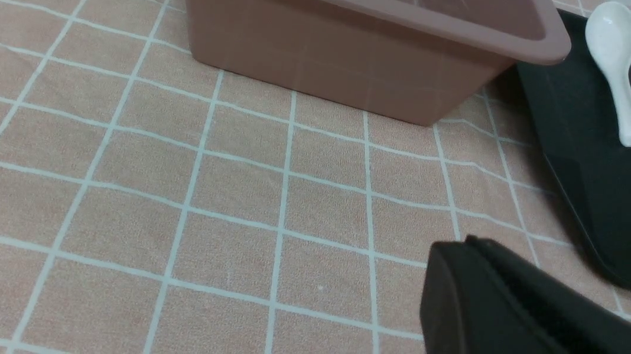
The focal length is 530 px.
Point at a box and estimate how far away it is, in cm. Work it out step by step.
Position in the image: (347, 47)
Edges: (188, 27), (563, 27)
Apparent size = 563 − 188 = 375 px
True size ≈ 20.2 cm
Distance = focal length × true size ÷ apparent size = 530 × 20.2 ÷ 375 = 28.5 cm
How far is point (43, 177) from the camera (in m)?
0.241
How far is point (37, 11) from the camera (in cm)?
31.6
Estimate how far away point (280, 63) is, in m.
0.307
